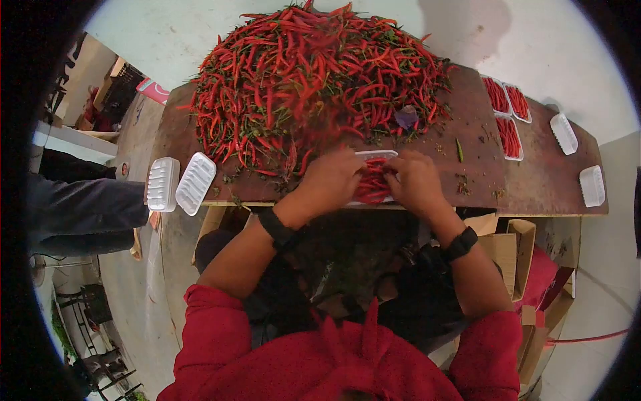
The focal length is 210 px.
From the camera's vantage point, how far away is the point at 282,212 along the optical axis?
0.907ft

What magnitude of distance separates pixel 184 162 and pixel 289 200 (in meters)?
0.370

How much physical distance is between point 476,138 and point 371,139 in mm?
251

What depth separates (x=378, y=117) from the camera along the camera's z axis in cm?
37.2

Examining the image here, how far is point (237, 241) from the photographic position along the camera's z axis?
0.848 feet

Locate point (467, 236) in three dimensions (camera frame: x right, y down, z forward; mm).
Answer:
(185, 35, 252)

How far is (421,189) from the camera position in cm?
28.9

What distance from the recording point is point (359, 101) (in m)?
0.358

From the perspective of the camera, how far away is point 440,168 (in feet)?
1.225

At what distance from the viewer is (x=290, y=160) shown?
37.1 centimetres

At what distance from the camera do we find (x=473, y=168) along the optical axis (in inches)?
14.47

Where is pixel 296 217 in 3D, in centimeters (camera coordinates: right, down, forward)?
(-5.8, 0.7, 27.4)

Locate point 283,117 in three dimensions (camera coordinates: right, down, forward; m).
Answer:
(-0.102, -0.175, 0.340)

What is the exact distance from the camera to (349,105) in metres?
0.361
